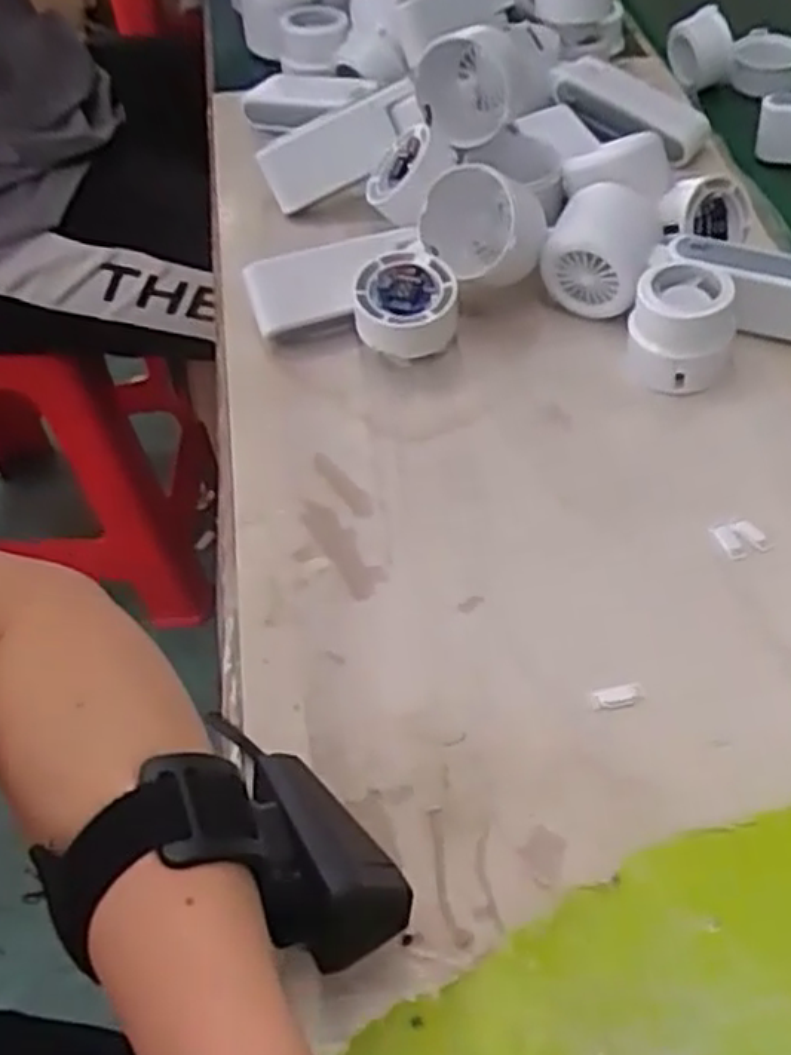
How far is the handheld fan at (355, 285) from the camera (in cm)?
51.5
